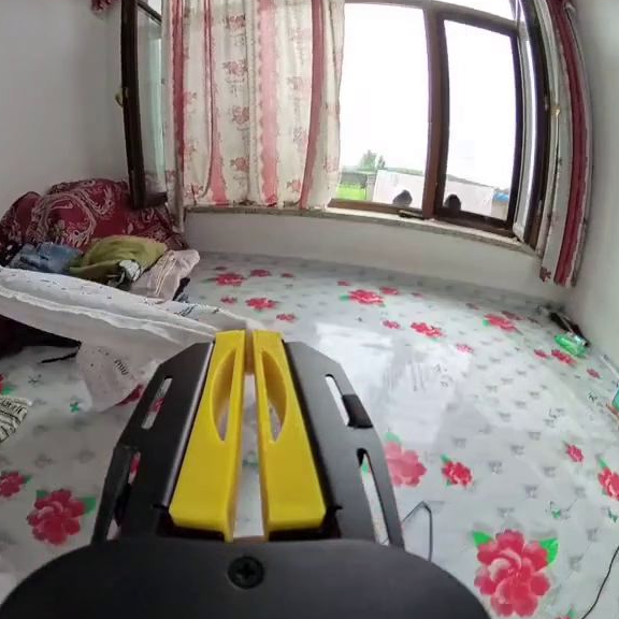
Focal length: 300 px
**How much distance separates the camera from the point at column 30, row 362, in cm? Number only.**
93.4

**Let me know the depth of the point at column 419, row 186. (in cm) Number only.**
240.4

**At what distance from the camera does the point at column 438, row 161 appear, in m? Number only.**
2.276

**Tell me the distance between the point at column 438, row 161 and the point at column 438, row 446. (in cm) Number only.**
223.5

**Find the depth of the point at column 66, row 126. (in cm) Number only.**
162.3

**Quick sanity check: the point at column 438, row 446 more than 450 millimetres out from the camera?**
Yes.

